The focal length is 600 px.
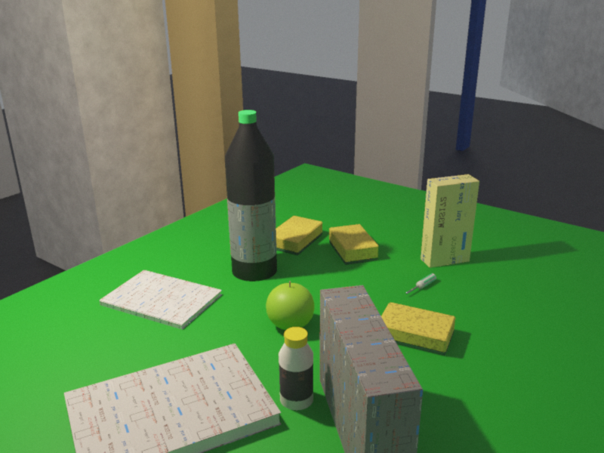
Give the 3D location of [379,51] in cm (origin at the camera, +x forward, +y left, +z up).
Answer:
(261.8, -34.0, 76.8)

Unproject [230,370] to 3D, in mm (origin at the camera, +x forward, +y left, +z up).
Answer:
(851, 102, -205)

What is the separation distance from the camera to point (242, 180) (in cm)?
103.6

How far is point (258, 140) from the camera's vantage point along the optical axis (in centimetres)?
103.2

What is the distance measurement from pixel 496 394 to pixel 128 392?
0.51 metres

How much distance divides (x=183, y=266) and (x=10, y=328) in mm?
324

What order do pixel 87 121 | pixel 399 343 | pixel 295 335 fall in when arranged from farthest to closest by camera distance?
pixel 87 121, pixel 399 343, pixel 295 335

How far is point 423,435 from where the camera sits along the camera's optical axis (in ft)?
2.50

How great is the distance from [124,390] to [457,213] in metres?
0.67

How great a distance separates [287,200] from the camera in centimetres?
148.3

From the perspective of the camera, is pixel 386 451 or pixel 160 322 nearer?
pixel 386 451

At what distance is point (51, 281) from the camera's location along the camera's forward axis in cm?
112.4

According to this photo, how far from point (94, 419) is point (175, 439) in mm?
116

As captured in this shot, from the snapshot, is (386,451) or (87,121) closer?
(386,451)

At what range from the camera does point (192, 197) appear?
241.6 centimetres

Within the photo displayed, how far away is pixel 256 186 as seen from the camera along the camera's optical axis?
1043 mm

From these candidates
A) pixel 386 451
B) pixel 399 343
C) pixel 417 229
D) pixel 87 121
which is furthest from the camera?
pixel 87 121

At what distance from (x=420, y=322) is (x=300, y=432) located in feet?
0.92

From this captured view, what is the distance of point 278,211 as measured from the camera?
1423 mm

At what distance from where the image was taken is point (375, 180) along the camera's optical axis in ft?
5.27

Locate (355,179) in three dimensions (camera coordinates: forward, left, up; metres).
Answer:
(1.617, -0.147, 0.128)

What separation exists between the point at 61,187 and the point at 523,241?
1706mm

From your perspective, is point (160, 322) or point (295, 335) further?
point (160, 322)
